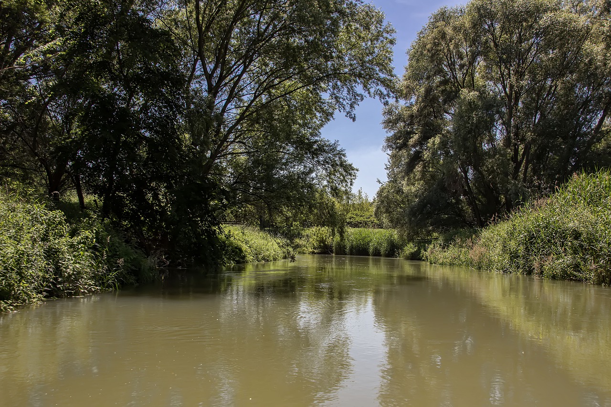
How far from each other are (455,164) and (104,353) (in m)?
22.0

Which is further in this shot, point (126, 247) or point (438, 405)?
point (126, 247)

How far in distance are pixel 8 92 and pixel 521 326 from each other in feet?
49.5

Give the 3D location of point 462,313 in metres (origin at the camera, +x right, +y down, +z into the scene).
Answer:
(2.77, 1.93, 6.59)

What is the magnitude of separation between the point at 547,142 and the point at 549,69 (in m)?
4.34

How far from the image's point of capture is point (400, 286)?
10758mm

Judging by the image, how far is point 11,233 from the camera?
666cm

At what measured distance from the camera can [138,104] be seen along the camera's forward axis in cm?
1258

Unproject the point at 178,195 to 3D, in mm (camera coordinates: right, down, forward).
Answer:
(-3828, -231, 11312)

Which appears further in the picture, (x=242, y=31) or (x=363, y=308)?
(x=242, y=31)

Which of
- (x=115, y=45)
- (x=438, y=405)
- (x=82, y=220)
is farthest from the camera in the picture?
(x=115, y=45)

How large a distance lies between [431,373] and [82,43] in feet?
39.2

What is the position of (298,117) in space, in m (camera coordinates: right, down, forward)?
(-0.37, -4.38, 18.97)

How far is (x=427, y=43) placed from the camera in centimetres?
2489

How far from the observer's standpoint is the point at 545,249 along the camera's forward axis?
43.6 feet

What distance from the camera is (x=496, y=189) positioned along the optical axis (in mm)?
24328

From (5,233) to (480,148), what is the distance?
23.3 m

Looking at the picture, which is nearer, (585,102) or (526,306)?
(526,306)

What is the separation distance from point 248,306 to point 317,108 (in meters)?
14.6

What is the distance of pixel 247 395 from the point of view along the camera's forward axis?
9.83ft

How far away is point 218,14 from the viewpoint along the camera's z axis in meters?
15.6

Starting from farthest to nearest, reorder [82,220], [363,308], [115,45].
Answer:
[115,45]
[82,220]
[363,308]

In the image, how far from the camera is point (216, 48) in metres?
16.3
